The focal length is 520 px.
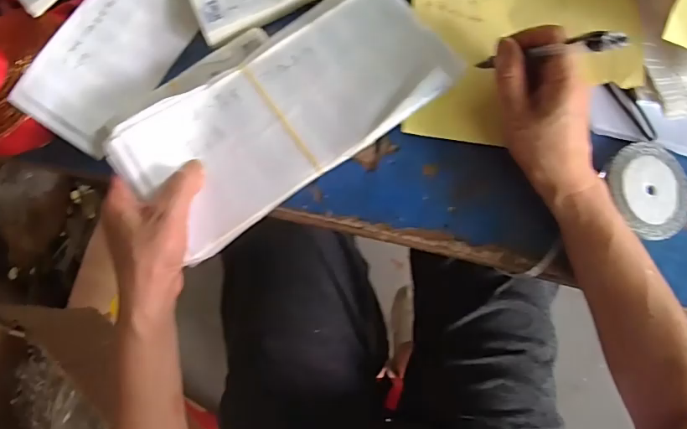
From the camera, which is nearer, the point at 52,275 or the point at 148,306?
the point at 148,306

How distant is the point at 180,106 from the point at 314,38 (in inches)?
4.67

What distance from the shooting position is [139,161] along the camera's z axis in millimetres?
357

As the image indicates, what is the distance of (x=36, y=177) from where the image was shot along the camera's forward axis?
88.0cm

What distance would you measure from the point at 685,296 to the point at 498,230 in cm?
18.4

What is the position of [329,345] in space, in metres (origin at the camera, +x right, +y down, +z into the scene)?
(-0.014, 0.133, 0.516)

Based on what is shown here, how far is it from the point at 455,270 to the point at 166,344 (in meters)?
0.296

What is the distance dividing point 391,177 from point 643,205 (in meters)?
0.214

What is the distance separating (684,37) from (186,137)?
1.353 feet

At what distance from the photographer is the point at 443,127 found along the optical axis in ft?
1.277

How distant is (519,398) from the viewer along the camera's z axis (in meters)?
0.467

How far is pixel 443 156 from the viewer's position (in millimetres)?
400

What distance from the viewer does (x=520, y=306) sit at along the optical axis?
0.489 m

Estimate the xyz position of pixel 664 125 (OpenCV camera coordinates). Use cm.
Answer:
(28.2, -8.6, 38.7)

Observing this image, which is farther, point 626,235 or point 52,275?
point 52,275

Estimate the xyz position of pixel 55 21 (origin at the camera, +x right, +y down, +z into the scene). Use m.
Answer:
(-0.265, -0.190, 0.406)

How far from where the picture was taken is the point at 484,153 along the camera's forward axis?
39.6 cm

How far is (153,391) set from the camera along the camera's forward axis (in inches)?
12.98

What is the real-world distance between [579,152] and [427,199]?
0.122 m

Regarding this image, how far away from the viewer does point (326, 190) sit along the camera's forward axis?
15.93 inches
